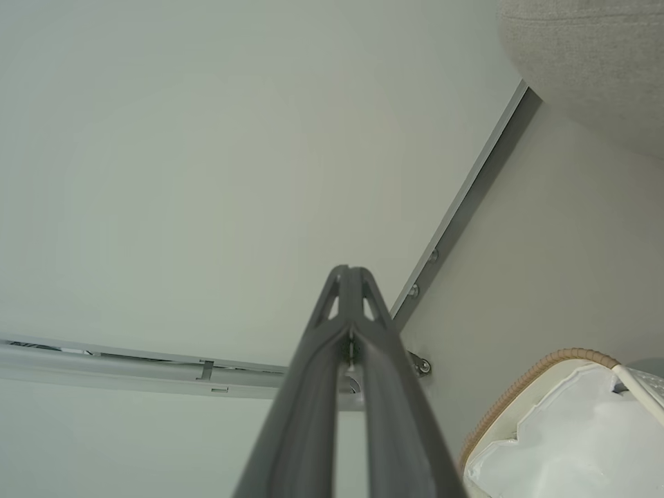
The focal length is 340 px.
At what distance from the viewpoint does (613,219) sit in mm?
461

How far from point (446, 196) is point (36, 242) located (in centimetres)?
78.5

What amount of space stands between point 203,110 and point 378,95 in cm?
28.9

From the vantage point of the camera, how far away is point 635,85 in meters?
0.194

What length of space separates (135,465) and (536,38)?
0.818m

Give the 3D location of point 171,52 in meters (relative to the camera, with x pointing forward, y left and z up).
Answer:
(0.493, 0.236, 0.289)

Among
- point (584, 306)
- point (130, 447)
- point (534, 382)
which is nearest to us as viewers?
point (534, 382)

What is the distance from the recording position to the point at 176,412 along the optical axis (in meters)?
0.692

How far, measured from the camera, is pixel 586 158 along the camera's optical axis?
0.519 m

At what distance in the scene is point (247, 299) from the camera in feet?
2.514

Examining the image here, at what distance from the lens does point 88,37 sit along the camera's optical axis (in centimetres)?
46.4

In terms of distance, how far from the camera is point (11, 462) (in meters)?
0.531

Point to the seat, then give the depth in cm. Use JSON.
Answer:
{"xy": [658, 84], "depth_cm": 17.9}

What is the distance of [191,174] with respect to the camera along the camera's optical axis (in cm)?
59.5

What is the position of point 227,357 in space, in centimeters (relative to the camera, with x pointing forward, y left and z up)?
(86.1, 26.3, -27.5)

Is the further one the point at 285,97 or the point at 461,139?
the point at 461,139

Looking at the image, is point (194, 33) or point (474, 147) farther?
point (474, 147)

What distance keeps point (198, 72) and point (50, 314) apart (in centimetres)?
59.6
